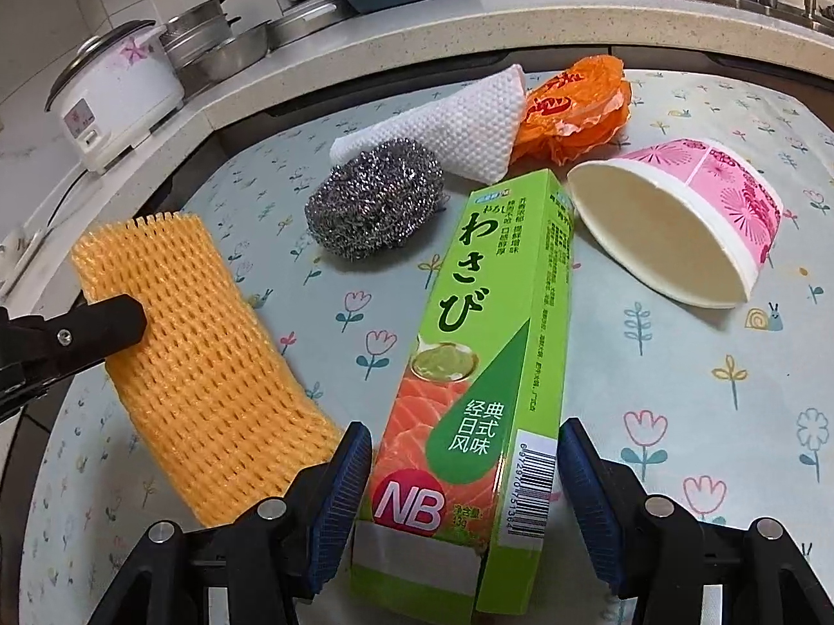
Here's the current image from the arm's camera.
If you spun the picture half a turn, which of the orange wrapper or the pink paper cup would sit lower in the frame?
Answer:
the orange wrapper
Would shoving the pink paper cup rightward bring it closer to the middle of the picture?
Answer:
no
